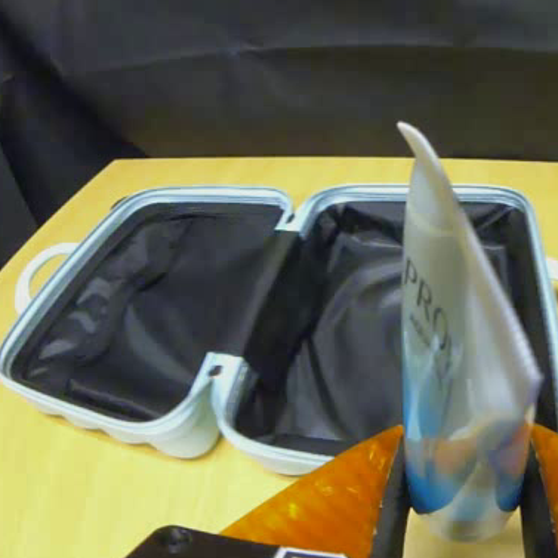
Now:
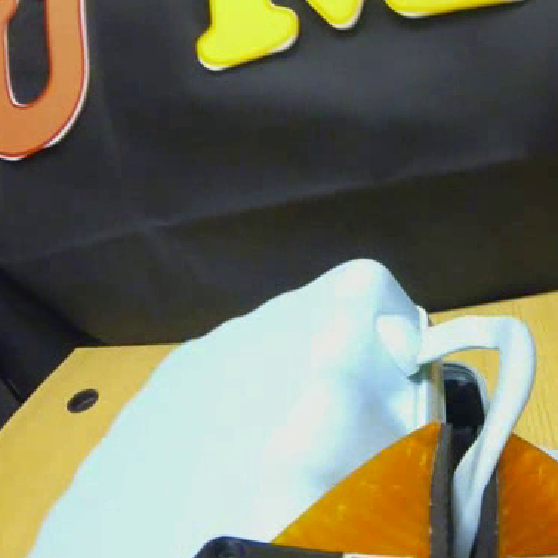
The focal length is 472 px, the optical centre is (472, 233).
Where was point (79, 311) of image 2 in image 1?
[128, 123]
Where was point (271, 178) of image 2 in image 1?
[368, 30]
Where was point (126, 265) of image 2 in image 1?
[202, 86]
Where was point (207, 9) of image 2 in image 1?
out of view
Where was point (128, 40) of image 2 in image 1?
out of view
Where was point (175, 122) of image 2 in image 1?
out of view
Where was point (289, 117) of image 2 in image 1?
out of view
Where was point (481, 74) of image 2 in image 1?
out of view
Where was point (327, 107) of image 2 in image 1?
out of view
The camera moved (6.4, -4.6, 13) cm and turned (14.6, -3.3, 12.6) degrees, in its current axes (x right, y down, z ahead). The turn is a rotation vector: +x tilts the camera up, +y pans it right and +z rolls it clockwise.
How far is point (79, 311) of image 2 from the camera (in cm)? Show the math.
In image 1: (128, 123)
Lens distortion: too large to triangulate
Estimated depth ~ 50.7 cm
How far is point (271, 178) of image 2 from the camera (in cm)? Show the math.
In image 1: (368, 30)
Lens distortion: too large to triangulate
Estimated depth ~ 44.6 cm
